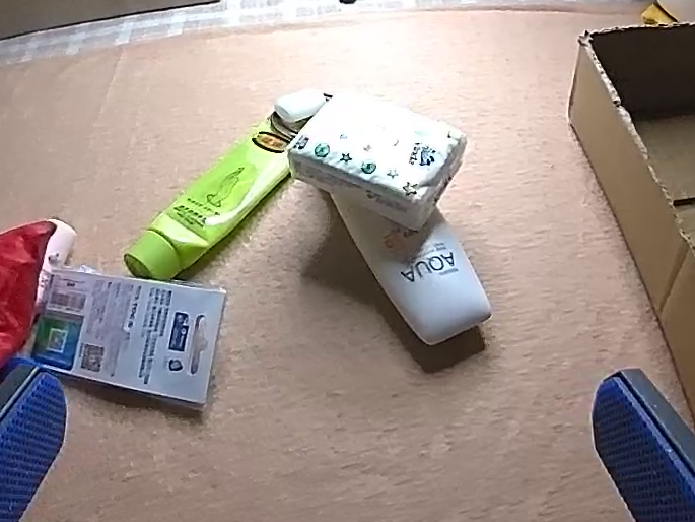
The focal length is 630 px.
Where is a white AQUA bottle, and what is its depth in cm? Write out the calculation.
Pixel: (431, 283)
Endpoints: (374, 277), (452, 229)
Size in the image = sqrt((452 - 374)^2 + (277 - 229)^2) = 92 px
Actual size: about 4.4 cm
Distance = focal length * actual size / size in the image = 630 * 4.4 / 92 = 30.1 cm
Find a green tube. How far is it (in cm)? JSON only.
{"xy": [218, 202], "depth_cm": 34.7}
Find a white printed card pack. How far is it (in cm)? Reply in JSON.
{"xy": [137, 329], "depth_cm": 29.4}
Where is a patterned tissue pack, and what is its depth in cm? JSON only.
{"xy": [380, 156], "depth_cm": 29.3}
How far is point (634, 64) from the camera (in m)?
0.344
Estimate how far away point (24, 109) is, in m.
0.456
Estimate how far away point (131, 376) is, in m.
0.284
